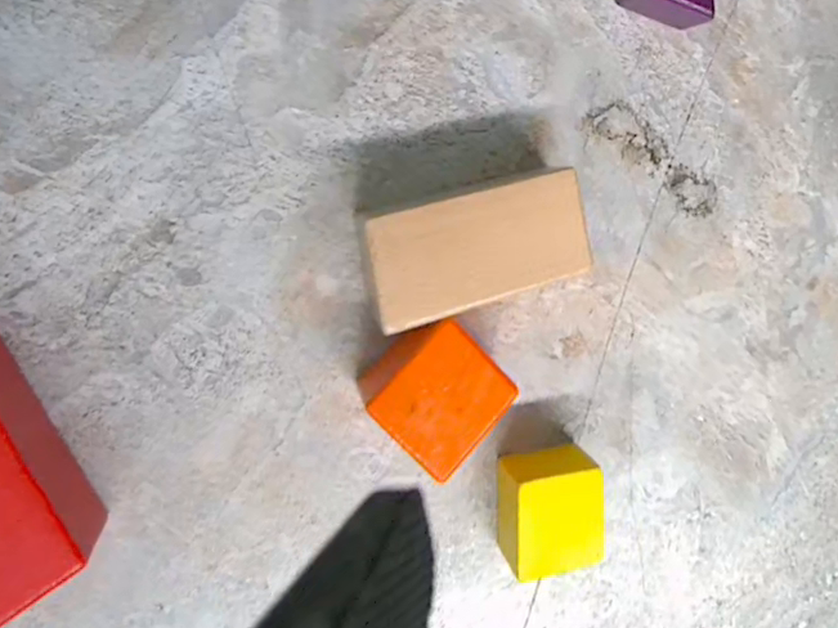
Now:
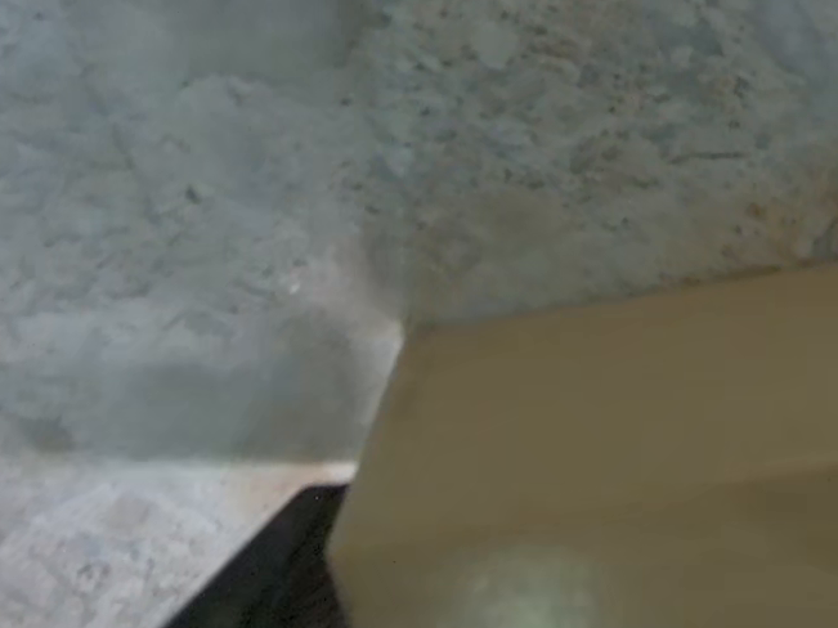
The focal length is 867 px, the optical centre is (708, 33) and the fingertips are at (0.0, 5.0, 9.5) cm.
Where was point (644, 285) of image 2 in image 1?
[450, 185]
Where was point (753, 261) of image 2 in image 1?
[493, 173]
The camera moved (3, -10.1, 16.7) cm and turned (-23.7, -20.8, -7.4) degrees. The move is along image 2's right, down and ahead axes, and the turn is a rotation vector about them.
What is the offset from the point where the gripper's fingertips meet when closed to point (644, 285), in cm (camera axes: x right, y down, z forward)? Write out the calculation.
Match in image 1: (450, 185)
Lens distortion: small
With the camera's turn undone = (450, 185) rotated by (23.7, 20.8, 7.4) degrees = (781, -195)
Shift in y = -195 − 285 = -480 px
Pixels from centre = -195 − 33 = -228 px
Depth = (focal length × move down − pixels from centre × move ahead) / shift = (867 × (-10.1) − (-228) × 16.7) / (-480) = (-8756.7 − (-3807.6)) / (-480) = -4949.1 / (-480) = 10.3 cm
Right of the camera ≈ -0.8 cm
Down from the camera ≈ 2.8 cm
Offset = (right, down, depth) − fingertips = (-0.8, 2.8, 10.3) − (0.0, 5.0, 9.5) = (-0.8, -2.2, 0.8) cm
Between the fingers? no
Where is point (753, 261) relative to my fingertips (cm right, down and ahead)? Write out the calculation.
Match in image 1: (493, 173)
Lens distortion: small
With the camera's turn undone = (493, 173) rotated by (23.7, 20.8, 7.4) degrees = (823, -202)
Shift in y = -202 − 261 = -463 px
Pixels from centre = -202 − 33 = -235 px
Depth = (focal length × move down − pixels from centre × move ahead) / shift = (867 × (-10.1) − (-235) × 16.7) / (-463) = (-8756.7 − (-3924.5)) / (-463) = -4832.2 / (-463) = 10.4 cm
Right of the camera ≈ 0.6 cm
Down from the camera ≈ 2.6 cm
Offset = (right, down, depth) − fingertips = (0.6, 2.6, 10.4) − (0.0, 5.0, 9.5) = (0.6, -2.4, 0.9) cm
Between the fingers? no
